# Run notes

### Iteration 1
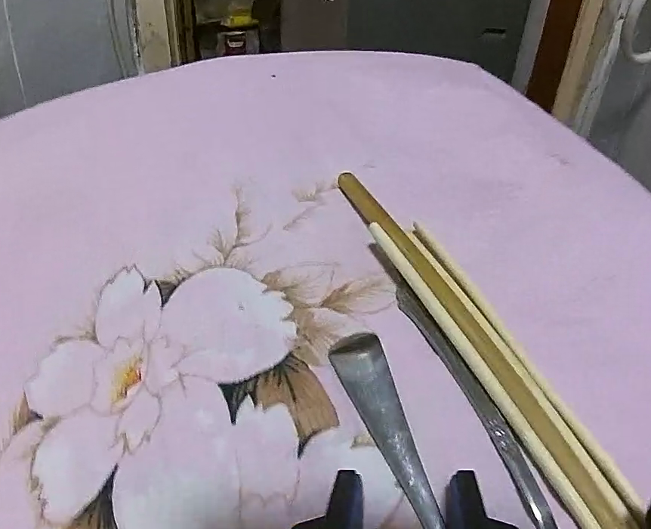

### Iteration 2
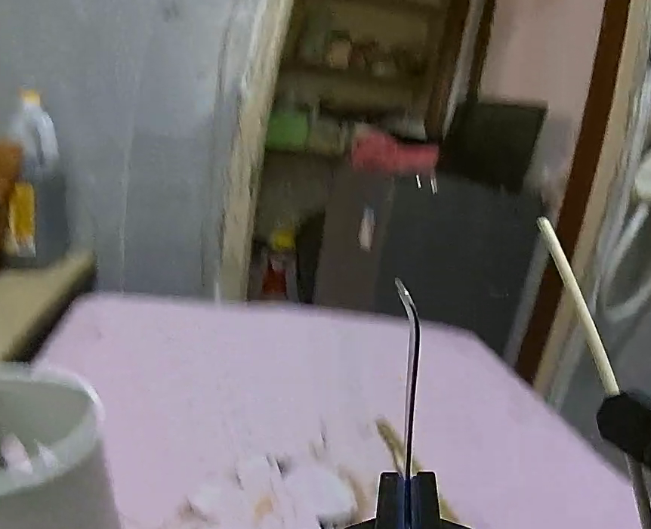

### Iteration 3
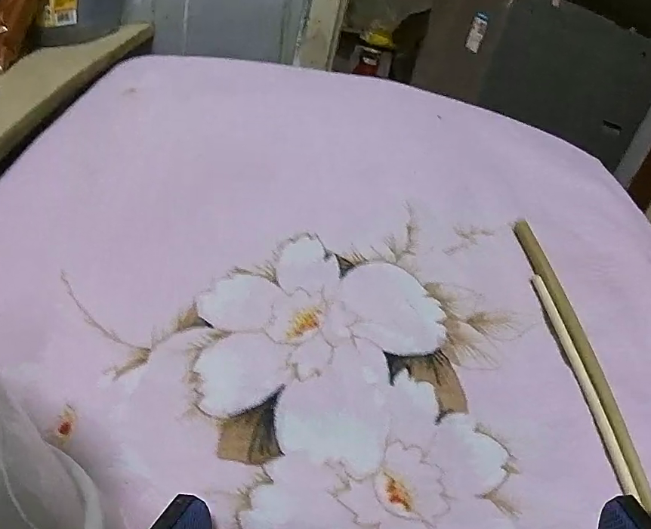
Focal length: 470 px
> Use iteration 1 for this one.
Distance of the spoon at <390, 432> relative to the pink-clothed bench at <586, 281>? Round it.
Around 4 in
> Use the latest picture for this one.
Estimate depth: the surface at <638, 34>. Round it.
Around 34 in
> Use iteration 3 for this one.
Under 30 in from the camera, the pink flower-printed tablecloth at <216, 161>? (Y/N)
Y
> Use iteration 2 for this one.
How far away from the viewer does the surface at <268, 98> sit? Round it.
Around 28 in
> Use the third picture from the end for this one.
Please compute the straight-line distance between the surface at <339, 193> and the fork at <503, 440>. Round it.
Around 5 in
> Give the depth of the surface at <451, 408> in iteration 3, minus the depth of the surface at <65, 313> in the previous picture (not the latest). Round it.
-15 in
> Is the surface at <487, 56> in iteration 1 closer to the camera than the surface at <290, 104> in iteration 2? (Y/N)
Y
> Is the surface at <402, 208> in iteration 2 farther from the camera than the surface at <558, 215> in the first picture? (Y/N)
Y
